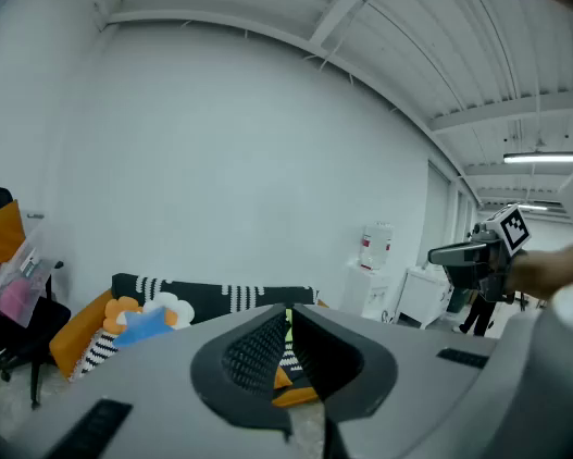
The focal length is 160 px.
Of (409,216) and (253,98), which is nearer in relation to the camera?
(253,98)

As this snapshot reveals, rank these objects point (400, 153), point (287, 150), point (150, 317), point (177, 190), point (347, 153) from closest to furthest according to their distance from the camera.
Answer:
point (150, 317), point (177, 190), point (287, 150), point (347, 153), point (400, 153)

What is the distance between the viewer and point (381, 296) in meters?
1.365

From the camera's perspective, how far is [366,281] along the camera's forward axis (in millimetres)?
1353

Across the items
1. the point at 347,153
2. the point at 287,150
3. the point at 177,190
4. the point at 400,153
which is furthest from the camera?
the point at 400,153

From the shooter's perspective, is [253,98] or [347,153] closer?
[253,98]

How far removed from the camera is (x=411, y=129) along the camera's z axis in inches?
73.81

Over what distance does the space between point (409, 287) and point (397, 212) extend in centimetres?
110.1

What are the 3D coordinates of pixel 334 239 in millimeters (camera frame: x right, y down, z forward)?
(433, 96, 1456)

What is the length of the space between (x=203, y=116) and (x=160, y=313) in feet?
4.442

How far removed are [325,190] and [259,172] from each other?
23.25 inches

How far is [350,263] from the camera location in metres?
1.560

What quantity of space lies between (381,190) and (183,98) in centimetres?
205.0

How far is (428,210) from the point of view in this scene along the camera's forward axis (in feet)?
7.241

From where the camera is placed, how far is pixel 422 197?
2038 millimetres

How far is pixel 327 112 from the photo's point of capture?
52.23 inches

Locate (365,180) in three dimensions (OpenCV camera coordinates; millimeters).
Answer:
(819, -505, 1551)

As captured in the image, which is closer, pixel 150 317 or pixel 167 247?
pixel 150 317

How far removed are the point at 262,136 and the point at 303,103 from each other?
21.25 inches

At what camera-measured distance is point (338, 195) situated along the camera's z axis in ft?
4.705

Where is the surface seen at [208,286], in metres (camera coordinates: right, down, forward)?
(-0.556, 0.412, 1.081)

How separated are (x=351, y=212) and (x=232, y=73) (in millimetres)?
1633

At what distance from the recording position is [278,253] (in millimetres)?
1276
